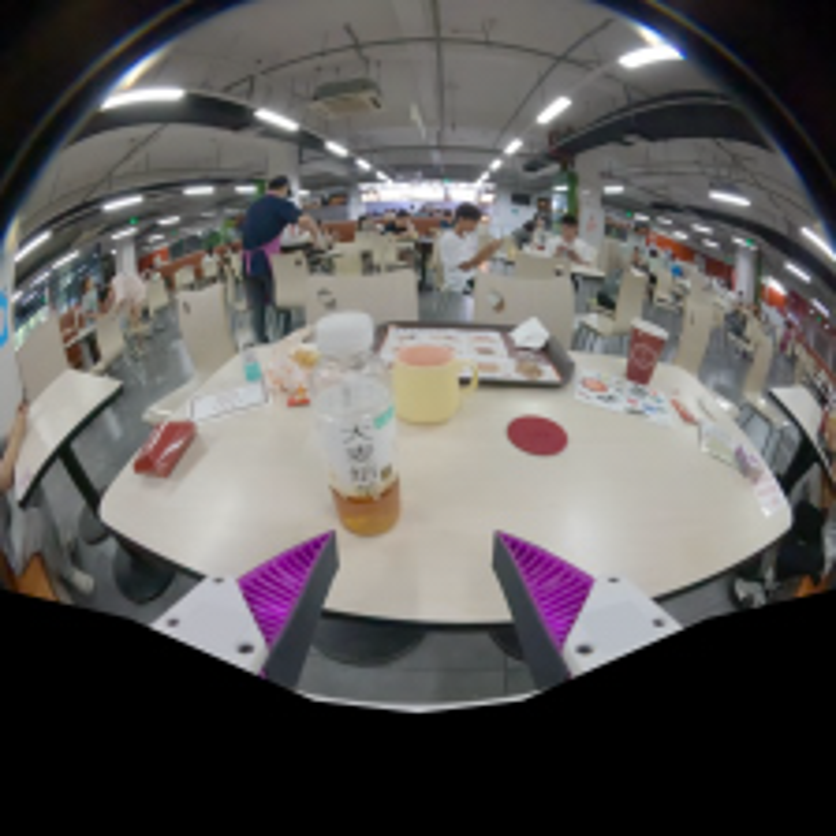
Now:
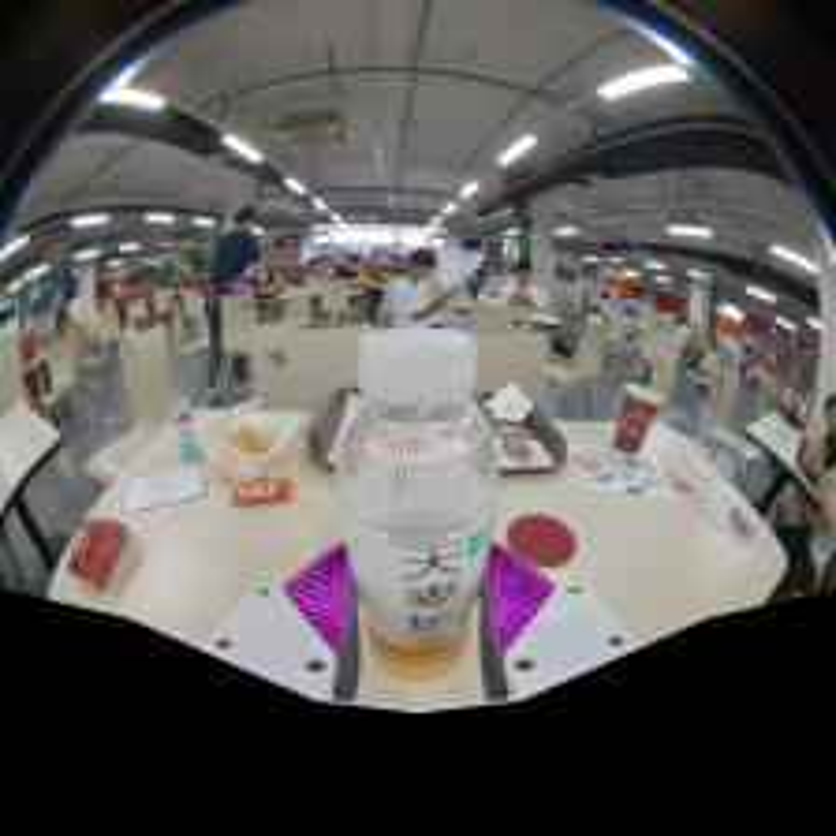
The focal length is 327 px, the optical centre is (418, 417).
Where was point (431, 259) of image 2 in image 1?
[475, 214]
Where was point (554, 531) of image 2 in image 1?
[548, 430]
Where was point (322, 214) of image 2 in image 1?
[368, 173]
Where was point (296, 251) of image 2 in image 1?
[344, 210]
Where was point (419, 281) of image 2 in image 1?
[465, 234]
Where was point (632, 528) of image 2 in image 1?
[625, 439]
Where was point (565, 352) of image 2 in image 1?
[608, 304]
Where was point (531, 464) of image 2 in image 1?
[539, 380]
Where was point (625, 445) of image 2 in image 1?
[634, 376]
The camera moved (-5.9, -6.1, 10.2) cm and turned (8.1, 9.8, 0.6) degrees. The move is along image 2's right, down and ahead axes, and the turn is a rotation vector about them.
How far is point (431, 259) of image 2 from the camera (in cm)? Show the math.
Same point in image 1: (475, 214)
Lens distortion: too large to triangulate
Depth ≈ 241.5 cm
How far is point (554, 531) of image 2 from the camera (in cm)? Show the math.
Same point in image 1: (548, 430)
Lens distortion: too large to triangulate
Depth ≈ 36.8 cm
